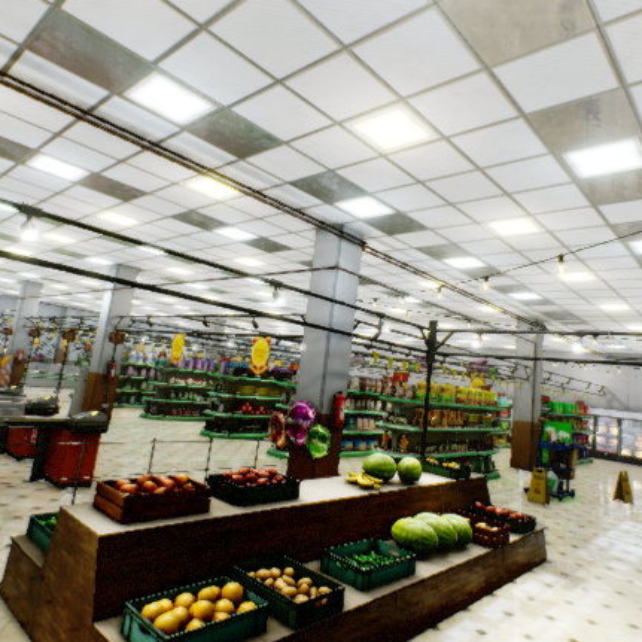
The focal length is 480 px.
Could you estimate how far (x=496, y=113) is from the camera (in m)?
4.74

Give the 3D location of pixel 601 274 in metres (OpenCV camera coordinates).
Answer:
(5.97, -1.01, 9.98)

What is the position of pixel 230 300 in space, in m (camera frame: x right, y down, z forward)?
(-3.84, -0.94, 20.33)

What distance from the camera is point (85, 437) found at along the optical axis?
7848 millimetres

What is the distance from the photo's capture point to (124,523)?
3549 millimetres

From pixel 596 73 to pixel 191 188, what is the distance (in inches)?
236

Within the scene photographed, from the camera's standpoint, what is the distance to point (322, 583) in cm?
381

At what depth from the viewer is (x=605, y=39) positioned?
358 centimetres

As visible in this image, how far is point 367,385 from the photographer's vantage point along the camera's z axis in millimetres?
14861

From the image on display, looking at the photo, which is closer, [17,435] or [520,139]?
[520,139]

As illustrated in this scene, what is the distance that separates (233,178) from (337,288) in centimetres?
269

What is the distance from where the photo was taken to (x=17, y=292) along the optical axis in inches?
1080

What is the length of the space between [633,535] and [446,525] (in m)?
5.90

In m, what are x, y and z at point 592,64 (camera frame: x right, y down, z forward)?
(2.29, -2.17, 3.87)

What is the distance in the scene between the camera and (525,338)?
49.9 feet

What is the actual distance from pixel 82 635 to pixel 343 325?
6212 mm

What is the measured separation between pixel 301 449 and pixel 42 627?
5.15 metres

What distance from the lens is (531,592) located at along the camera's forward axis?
5.64m

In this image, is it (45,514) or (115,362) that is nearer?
(45,514)

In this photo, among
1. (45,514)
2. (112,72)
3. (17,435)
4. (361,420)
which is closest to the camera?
(45,514)

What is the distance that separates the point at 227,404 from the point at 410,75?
1308 cm

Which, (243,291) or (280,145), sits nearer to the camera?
(280,145)

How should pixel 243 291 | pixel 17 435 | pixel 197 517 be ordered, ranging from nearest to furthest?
1. pixel 197 517
2. pixel 17 435
3. pixel 243 291
